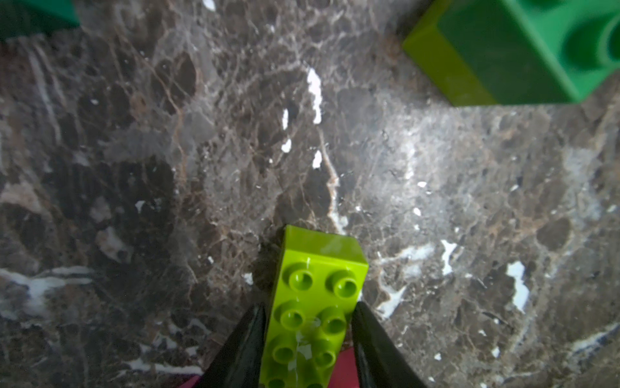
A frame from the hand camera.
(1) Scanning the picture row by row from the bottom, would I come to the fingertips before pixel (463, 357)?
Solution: No.
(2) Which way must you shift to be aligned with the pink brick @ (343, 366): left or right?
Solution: It's right for the pink brick @ (343, 366).
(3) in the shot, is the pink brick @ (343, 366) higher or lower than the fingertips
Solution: In the shot, the pink brick @ (343, 366) appears lower than the fingertips.
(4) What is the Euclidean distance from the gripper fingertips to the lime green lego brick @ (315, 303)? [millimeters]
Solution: 16 mm away.
